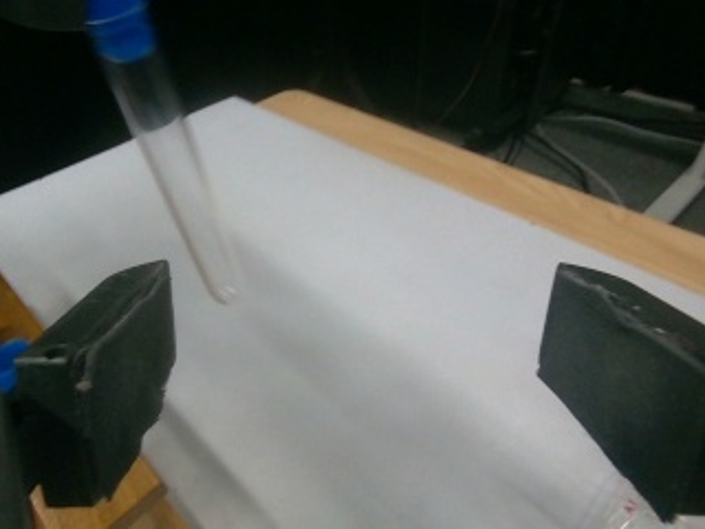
- pixel (305, 84) range from camera: 158.2 cm
- pixel (139, 56) range from camera: 11.4 cm
- pixel (587, 316) range from camera: 8.7 cm
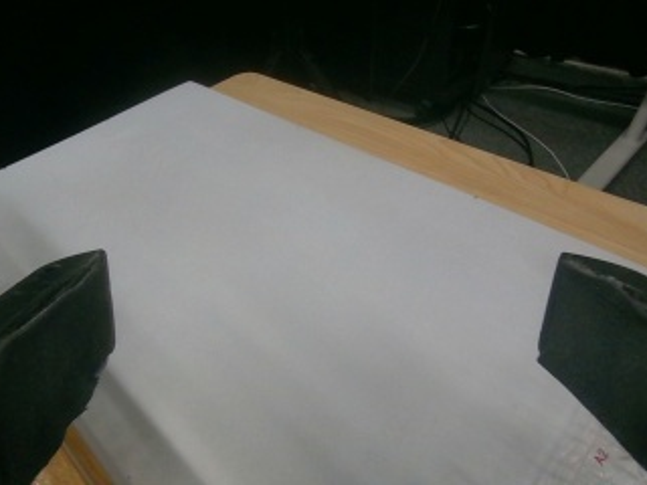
- pixel (514, 98) range from camera: 180.6 cm
- pixel (193, 21) range from camera: 113.6 cm
- the white sheet near (278, 273) range from camera: 32.1 cm
